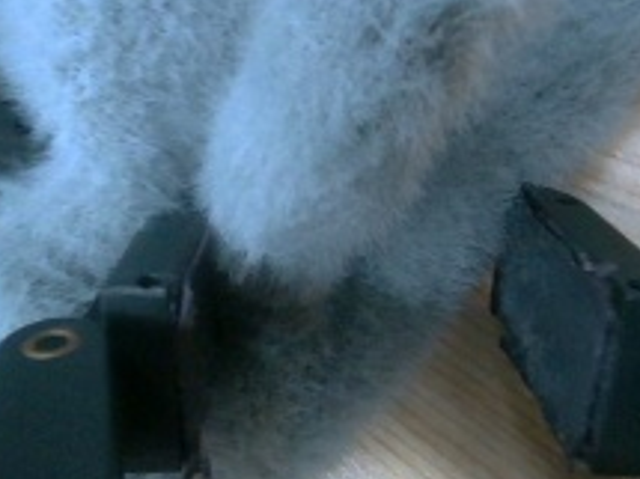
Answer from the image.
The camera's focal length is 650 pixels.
> Where along the depth axis is the spot at column 382, row 144, counting from the camera? Use metres.
0.082 m
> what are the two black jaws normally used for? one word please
gripping
> How far is the surface at column 72, row 132 from me, looking through this camera? Use metres.
0.098 m
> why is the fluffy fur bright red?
it isn't red, it's bluish grey
> How much distance separates the camera from the surface at column 254, row 206? Use metres.
0.087 m
> Give me the depth of the surface at column 266, row 406. Use metres.
0.094 m
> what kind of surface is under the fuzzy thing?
it's a light brown wooden surface with visible grain.
